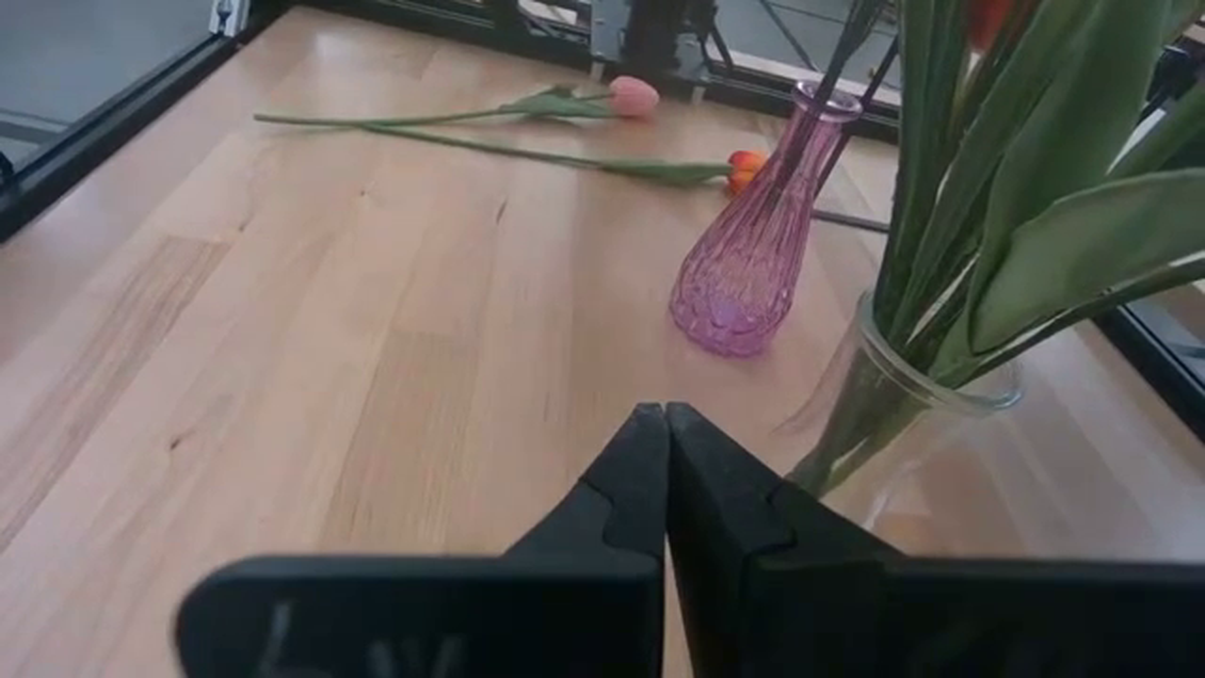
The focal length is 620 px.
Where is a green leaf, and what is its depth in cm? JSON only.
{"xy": [1123, 228], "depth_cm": 8.3}
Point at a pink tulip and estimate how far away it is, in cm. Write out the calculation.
Location: (633, 95)
Opposite edges: (610, 96), (658, 96)
Span in the image = 658 - 610 = 48 px
True span ≈ 4.2 cm
Depth = focal length × true span / span in the image = 620 × 4.2 / 48 = 54.2 cm
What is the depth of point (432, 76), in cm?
52.2
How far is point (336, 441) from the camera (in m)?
0.257
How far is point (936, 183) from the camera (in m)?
0.138
